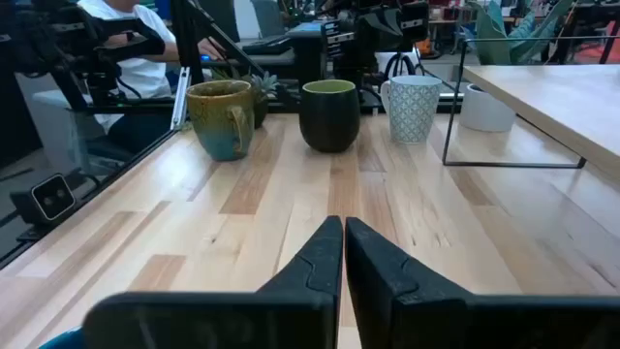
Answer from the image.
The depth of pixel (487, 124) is 0.629 metres.
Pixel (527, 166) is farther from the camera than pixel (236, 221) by 0.104 metres.
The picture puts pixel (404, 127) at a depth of 0.579 metres.
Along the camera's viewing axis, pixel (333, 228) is 0.094 metres out.
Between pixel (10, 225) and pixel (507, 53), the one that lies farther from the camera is pixel (507, 53).
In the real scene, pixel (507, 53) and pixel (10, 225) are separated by 0.779 metres, point to point.
